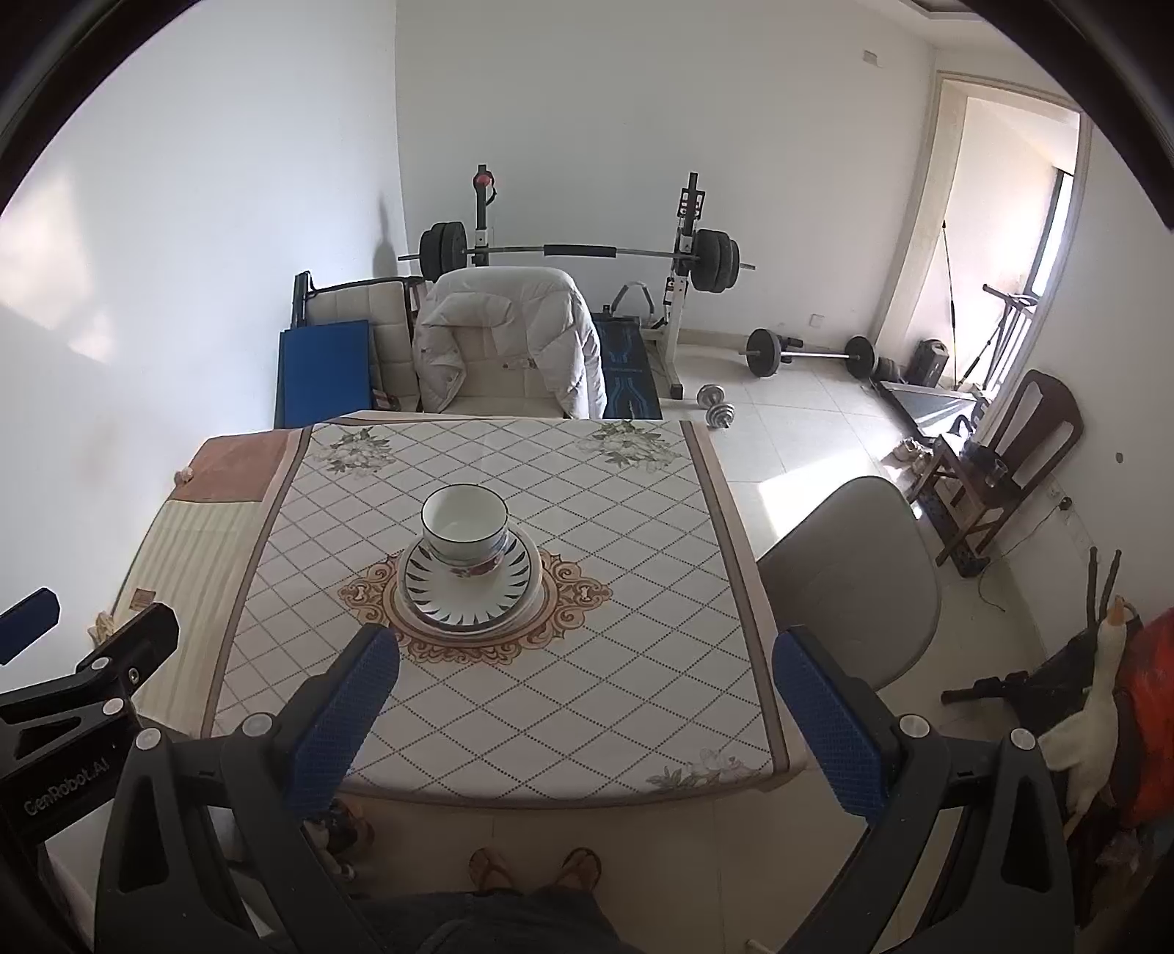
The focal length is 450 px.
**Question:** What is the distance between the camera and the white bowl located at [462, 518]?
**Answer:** 22.7 in.

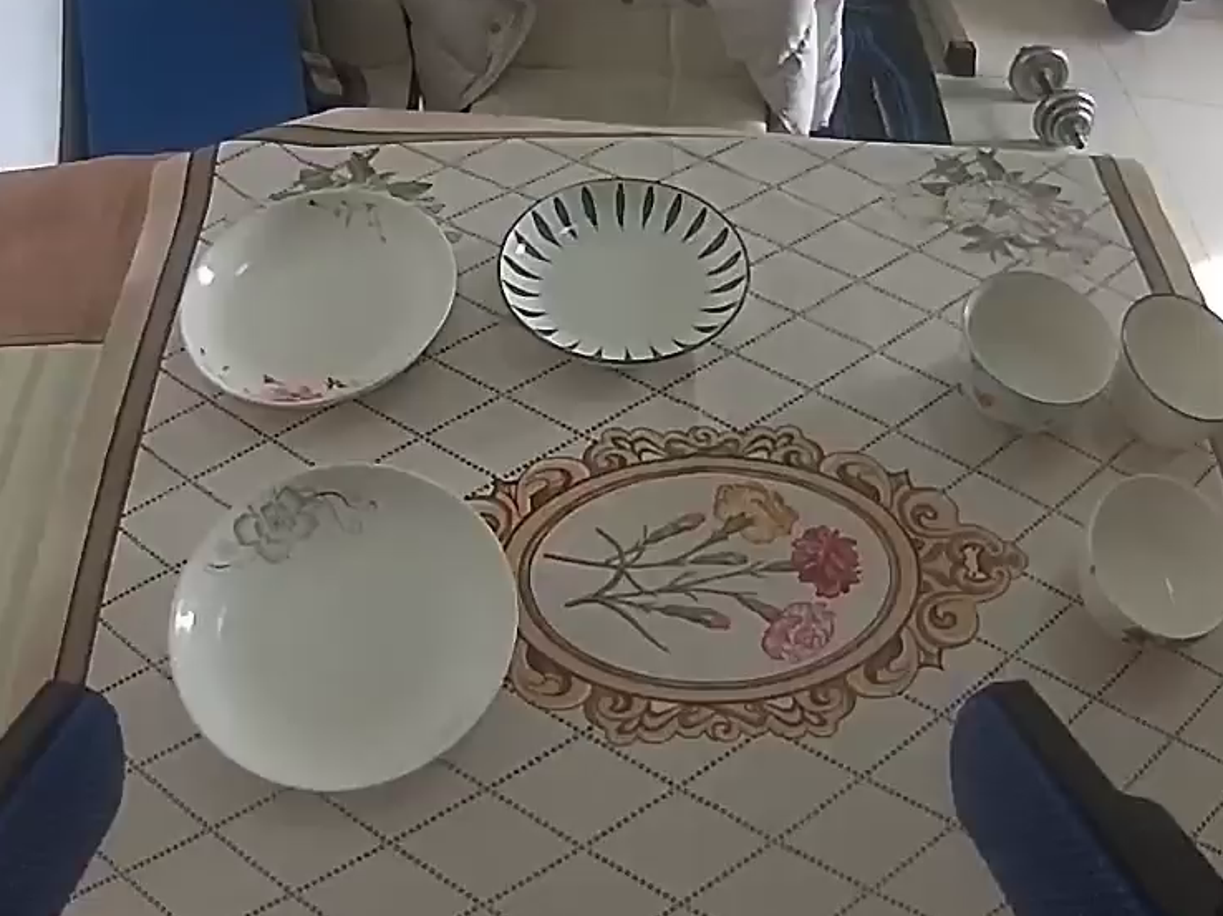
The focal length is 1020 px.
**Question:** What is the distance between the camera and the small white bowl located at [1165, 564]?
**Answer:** 22.4 in.

